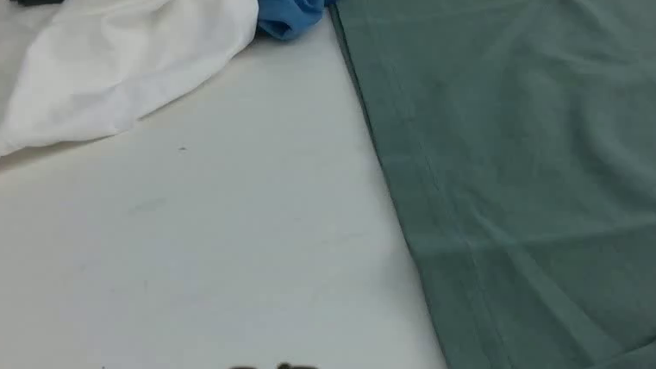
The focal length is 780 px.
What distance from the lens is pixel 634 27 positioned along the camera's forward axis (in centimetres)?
45.0

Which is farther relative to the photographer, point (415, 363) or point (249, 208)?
point (249, 208)

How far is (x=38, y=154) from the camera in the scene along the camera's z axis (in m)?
0.424

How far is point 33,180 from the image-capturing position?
1.326ft

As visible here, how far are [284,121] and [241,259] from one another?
0.111 meters

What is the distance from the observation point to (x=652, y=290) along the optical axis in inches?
11.95

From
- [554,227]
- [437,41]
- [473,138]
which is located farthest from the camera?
[437,41]

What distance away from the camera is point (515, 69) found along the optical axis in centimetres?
44.1

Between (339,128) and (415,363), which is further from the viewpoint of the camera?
(339,128)

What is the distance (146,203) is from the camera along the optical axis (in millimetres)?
379

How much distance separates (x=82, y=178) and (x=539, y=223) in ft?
0.746

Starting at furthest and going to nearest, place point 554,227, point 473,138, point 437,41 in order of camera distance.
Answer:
point 437,41 → point 473,138 → point 554,227

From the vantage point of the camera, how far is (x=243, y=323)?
308 millimetres

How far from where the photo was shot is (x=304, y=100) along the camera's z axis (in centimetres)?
44.1

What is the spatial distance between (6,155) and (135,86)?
0.083 metres

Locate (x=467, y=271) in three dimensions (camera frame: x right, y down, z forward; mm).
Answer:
(56, 35, 320)

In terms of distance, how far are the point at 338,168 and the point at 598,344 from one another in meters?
0.151

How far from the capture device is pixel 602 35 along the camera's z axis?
0.450 meters

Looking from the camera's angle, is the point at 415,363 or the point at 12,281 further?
the point at 12,281

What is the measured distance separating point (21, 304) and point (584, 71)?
30.7cm

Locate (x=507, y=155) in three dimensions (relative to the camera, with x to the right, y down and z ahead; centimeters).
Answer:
(8.4, -1.3, 38.0)

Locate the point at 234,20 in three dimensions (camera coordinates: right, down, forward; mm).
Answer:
(-57, -100, 476)

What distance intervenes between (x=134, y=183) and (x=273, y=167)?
0.073 meters
